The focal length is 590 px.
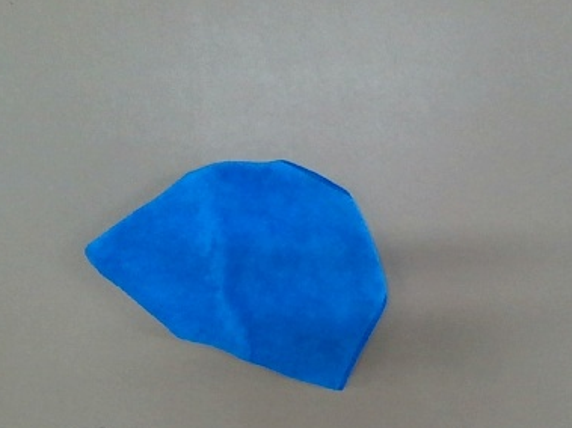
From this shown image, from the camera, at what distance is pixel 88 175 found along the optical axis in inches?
21.61

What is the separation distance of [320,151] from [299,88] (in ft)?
0.195

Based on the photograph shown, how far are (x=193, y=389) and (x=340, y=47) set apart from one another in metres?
0.347

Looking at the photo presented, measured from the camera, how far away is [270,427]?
558mm

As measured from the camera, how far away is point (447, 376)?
0.541 m

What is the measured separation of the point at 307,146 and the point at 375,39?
11.2 centimetres

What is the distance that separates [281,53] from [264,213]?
0.143 m

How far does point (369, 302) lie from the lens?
1.748ft

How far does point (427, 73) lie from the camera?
0.518m

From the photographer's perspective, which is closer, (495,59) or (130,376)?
(495,59)

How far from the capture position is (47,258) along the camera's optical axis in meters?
0.558

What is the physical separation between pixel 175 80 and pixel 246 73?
2.52 inches

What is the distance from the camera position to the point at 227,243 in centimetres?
53.6

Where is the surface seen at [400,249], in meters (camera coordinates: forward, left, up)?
(0.534, -0.106, -0.033)

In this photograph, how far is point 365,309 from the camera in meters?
0.533

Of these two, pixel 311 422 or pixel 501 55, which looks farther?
pixel 311 422

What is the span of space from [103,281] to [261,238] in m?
0.156

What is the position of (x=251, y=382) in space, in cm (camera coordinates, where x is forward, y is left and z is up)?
(55.6, 3.3, -16.1)

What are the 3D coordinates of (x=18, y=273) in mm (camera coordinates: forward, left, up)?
(561, 250, -56)

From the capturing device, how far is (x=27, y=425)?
572 millimetres

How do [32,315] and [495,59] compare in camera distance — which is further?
[32,315]
